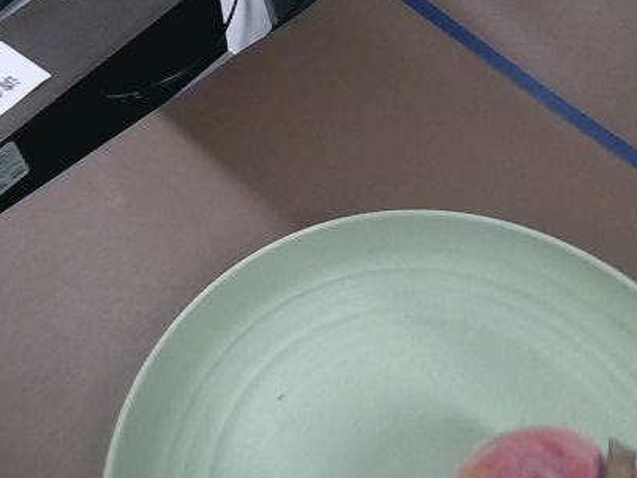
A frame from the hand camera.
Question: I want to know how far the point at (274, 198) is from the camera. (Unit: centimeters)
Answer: 34.1

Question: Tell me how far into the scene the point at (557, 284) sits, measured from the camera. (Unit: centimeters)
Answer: 29.5

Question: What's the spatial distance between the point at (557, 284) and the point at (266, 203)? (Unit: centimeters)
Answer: 13.2

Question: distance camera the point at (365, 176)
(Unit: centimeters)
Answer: 34.8

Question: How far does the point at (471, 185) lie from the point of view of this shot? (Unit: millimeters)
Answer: 346

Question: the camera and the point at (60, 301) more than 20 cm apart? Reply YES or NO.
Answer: YES.

